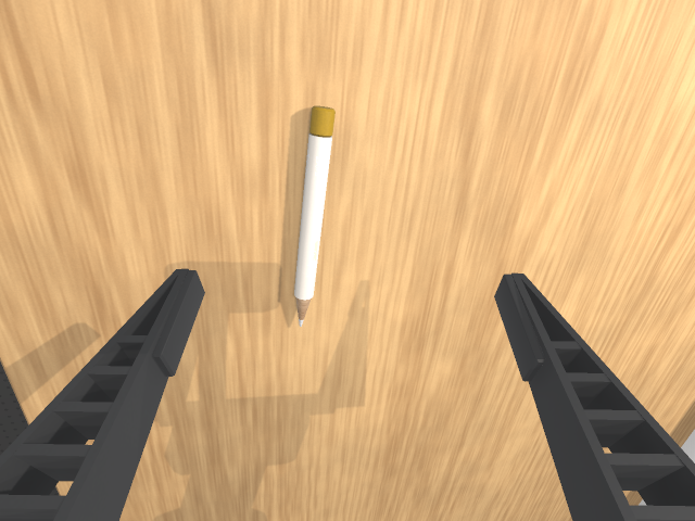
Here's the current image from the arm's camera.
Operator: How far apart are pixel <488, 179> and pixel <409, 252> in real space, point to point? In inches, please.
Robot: 2.5
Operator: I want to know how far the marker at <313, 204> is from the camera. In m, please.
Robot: 0.195
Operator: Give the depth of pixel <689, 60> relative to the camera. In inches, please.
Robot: 8.9
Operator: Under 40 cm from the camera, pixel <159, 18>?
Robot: yep
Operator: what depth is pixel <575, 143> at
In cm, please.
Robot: 23.3
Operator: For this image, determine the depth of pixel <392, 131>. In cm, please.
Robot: 20.0
